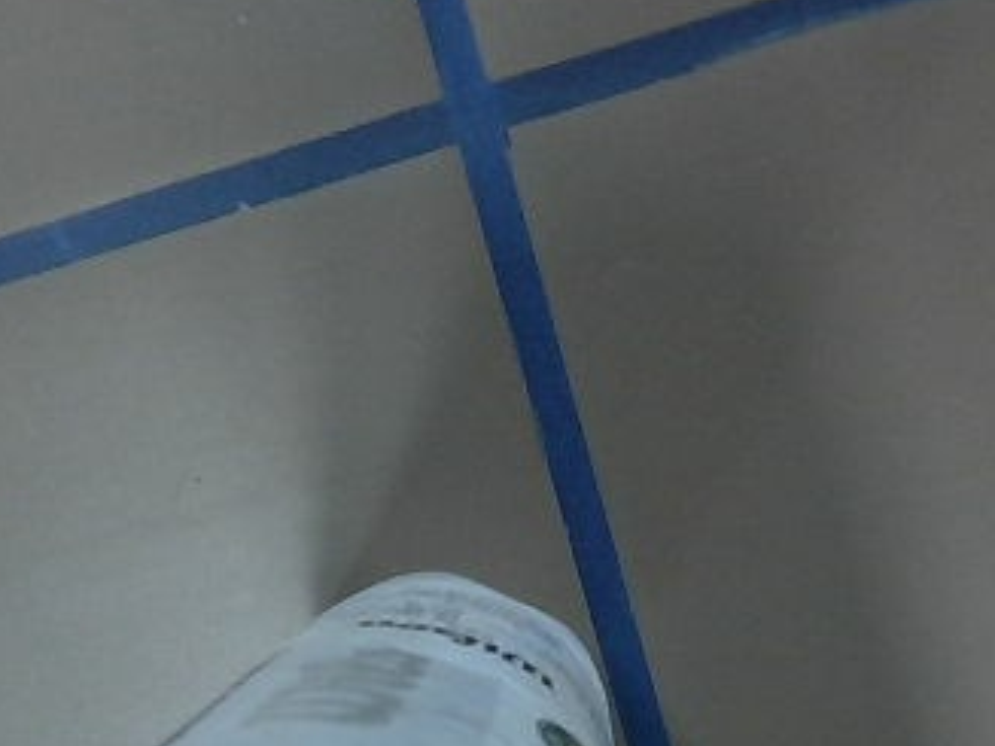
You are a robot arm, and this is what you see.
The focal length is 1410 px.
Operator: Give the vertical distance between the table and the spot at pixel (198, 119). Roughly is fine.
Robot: 0 millimetres.
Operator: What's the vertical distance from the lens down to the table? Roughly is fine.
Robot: 324 millimetres.
